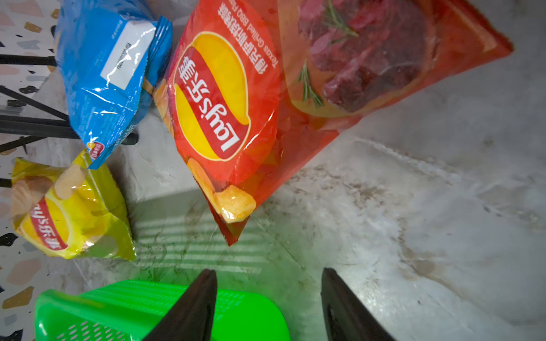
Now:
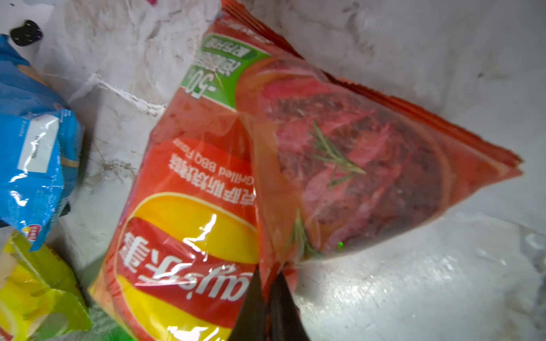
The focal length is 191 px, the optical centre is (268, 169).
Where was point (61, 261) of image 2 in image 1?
[118, 188]
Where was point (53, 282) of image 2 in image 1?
[110, 207]
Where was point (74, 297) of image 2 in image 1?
[125, 227]
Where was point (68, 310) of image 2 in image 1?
[119, 237]
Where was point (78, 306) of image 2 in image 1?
[127, 236]
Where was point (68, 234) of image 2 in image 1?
[128, 164]
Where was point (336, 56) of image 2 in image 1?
out of view
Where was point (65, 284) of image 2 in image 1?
[119, 211]
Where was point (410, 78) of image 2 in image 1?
out of view
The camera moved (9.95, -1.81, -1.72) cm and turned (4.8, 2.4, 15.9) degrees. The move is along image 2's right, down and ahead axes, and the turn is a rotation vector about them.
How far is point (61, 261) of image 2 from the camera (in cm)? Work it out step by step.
In image 1: (118, 188)
Lens distortion: small, but non-square pixels can throw off triangulation
Estimated depth ≈ 30.2 cm
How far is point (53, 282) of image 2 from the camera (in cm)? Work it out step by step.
In image 1: (110, 207)
Lens distortion: small, but non-square pixels can throw off triangulation
Estimated depth ≈ 27.9 cm
